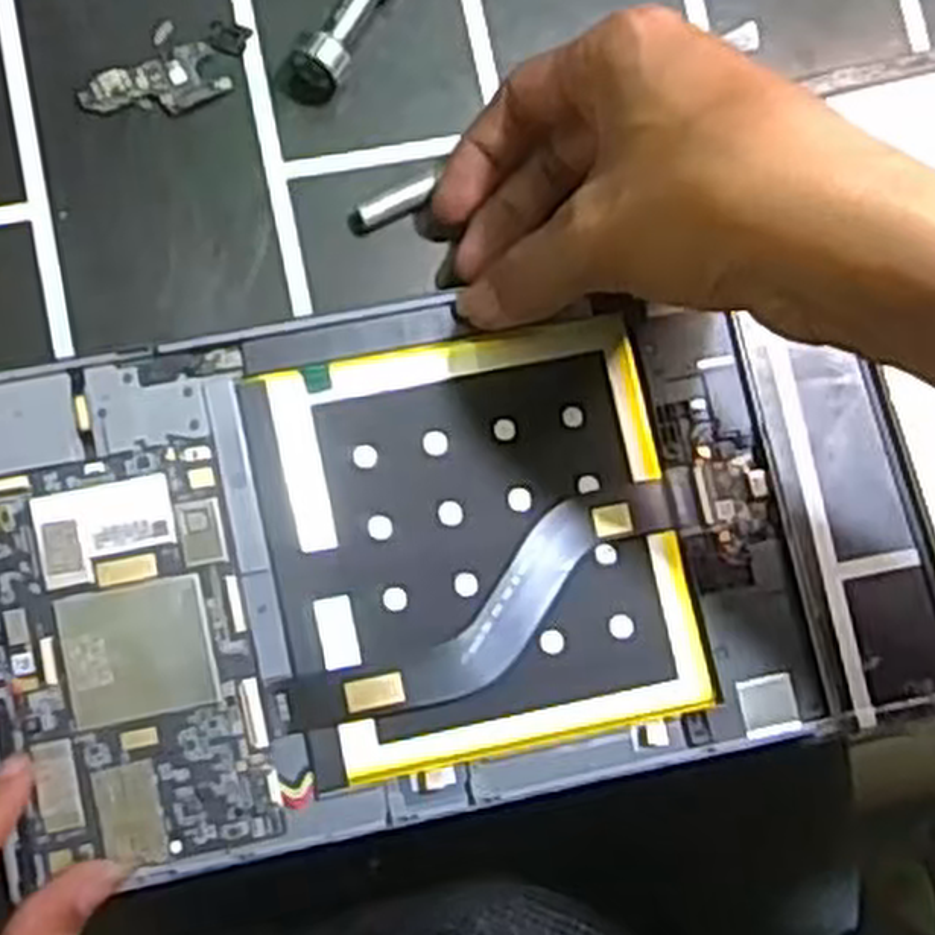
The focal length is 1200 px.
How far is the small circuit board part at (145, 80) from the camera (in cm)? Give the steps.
Endpoints: (78, 102), (219, 55)
Physical size: about 4.5 cm
Size in the image = sqrt((219 - 78)^2 + (102 - 55)^2) = 149 px
Distance = focal length * physical size / size in the image = 1200 * 4.5 / 149 = 36.2 cm
